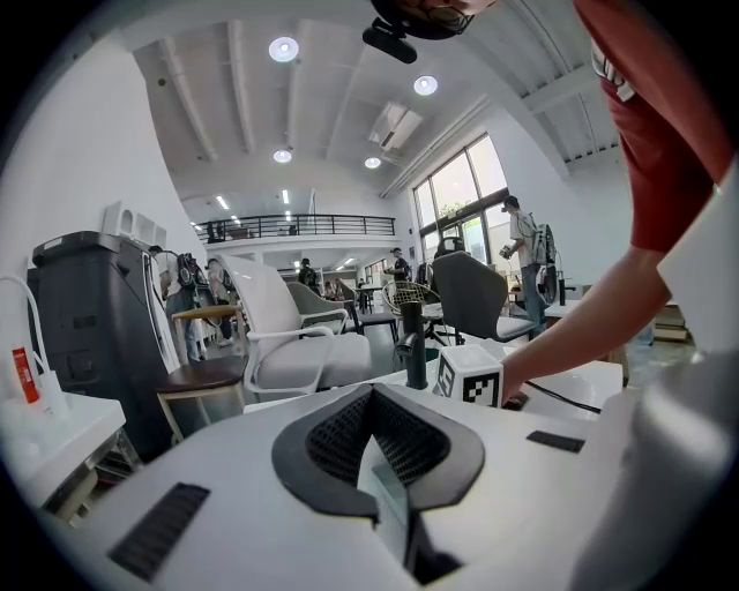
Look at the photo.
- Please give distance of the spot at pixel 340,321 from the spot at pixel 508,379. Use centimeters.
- 102.0 cm
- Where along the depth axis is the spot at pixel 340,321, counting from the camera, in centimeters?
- 114.2 cm
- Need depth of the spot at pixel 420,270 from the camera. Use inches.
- 215.4 in
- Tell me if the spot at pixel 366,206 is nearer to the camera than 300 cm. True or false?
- false
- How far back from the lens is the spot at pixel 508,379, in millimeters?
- 202 mm
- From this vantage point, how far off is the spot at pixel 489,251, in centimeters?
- 375.4 cm
